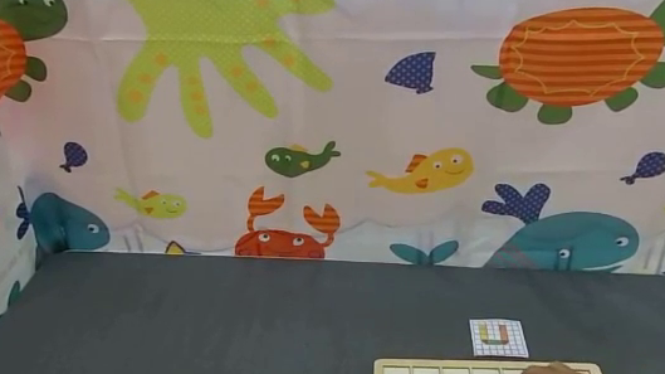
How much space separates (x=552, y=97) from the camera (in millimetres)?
601

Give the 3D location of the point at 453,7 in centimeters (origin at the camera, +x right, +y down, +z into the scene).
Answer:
(11.2, -18.3, 56.2)

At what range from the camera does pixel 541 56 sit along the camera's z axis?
577mm

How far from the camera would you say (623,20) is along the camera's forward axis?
550 millimetres

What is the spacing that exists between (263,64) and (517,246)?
14.69 inches

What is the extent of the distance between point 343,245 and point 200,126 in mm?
230

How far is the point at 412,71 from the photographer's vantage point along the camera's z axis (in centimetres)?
59.5

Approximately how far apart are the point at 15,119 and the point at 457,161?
0.504m

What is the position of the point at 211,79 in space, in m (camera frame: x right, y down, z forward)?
(-0.123, -0.122, 0.628)

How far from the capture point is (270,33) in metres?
0.592

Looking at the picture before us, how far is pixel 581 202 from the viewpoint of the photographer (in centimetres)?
67.0

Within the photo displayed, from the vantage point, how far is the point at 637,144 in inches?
24.41

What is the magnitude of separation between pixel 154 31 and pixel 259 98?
0.123 metres

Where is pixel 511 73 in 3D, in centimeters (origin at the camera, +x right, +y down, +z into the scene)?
(17.4, -12.2, 58.9)

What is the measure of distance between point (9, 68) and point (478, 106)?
0.495 m

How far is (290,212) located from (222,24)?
0.834ft

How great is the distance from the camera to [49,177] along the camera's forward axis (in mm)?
743

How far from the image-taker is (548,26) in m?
0.558
